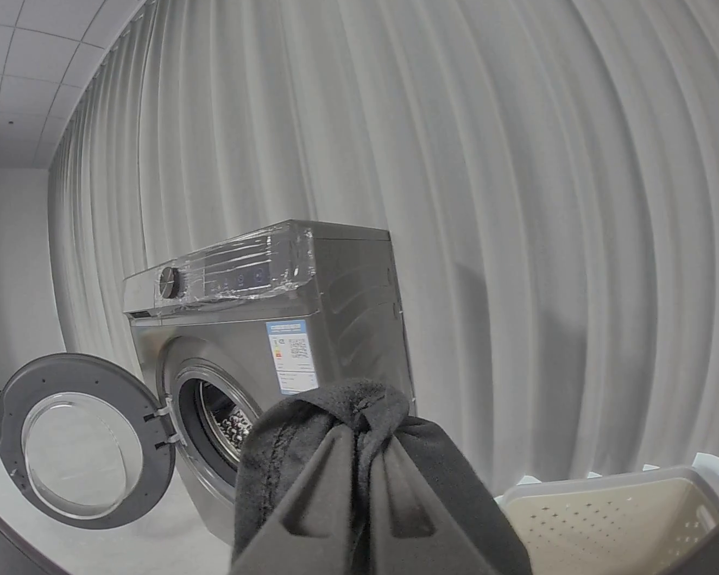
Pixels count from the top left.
* **the point at (344, 231) depth from viewpoint:** 485 mm
* **more distant: the point at (373, 268) or the point at (340, 247):** the point at (373, 268)
* **the point at (165, 194)-the point at (580, 151) closer to camera:** the point at (580, 151)
* **the point at (607, 347) depth estimate:** 536 mm
* **the point at (391, 523) distance from lens:** 53 mm
* **distance from the point at (165, 194) to the point at (373, 268):** 1076 mm
* **distance from the point at (340, 247) to the point at (344, 231):** 41 mm
